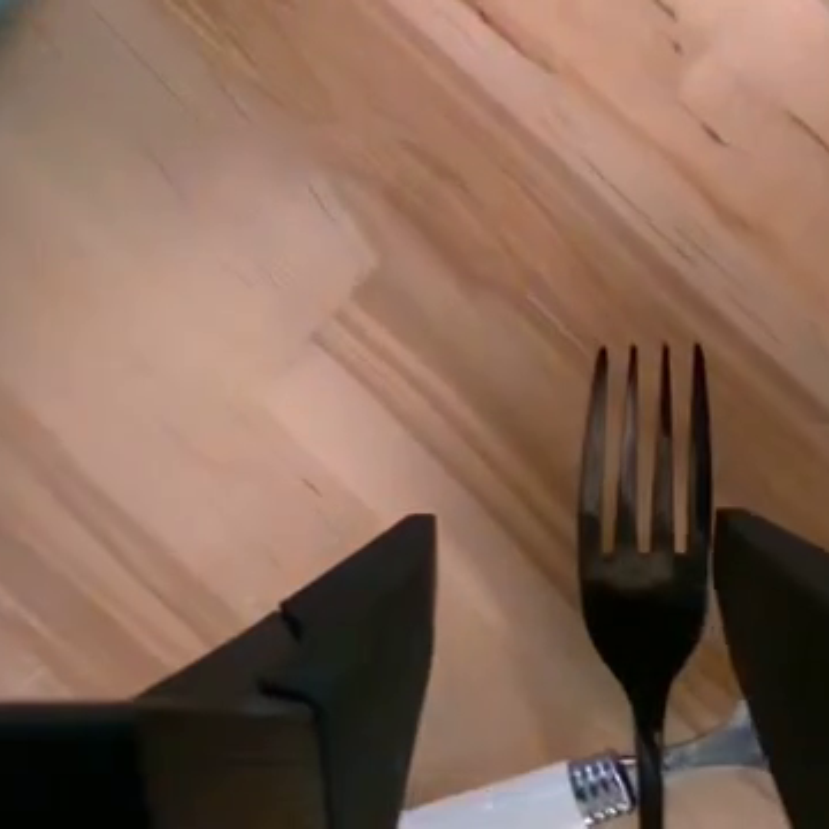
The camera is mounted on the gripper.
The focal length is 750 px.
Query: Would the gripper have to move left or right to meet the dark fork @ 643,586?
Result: Right.
